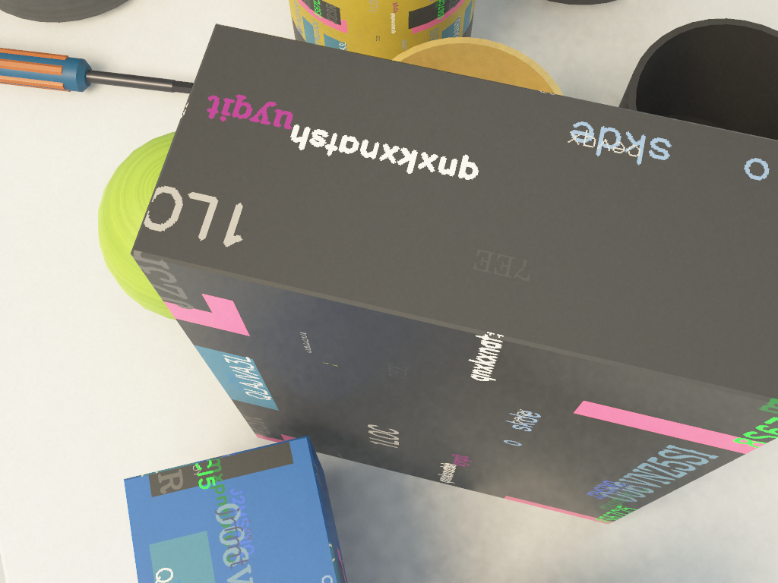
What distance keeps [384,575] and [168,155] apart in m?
0.231

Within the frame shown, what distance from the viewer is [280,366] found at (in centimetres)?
27.4

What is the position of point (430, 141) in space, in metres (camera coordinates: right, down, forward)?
(0.010, -0.035, 0.218)

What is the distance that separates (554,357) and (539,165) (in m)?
0.045

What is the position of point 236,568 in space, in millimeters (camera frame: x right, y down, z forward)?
(-51, 93, 312)

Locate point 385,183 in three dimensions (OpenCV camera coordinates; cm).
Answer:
(-0.1, -2.5, 21.5)

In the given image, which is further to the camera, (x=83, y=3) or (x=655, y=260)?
(x=83, y=3)

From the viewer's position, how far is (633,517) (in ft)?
1.293

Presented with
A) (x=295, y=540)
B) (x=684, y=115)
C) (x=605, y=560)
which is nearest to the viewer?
(x=295, y=540)

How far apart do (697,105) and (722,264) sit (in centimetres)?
26.4

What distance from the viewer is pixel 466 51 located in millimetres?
393

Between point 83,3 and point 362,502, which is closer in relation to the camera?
point 362,502

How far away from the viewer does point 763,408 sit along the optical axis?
20.2 cm

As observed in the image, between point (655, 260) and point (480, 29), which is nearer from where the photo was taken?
point (655, 260)

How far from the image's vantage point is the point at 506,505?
396 millimetres

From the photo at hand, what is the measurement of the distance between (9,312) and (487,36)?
0.269 metres

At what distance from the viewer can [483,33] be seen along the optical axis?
1.570 feet

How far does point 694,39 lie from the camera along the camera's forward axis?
39.7cm

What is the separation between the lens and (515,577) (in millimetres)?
386

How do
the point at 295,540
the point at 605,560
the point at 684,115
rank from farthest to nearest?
1. the point at 684,115
2. the point at 605,560
3. the point at 295,540

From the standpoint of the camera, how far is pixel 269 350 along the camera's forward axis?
10.23 inches

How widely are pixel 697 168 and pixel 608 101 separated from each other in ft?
0.853

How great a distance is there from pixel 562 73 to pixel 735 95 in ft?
0.278
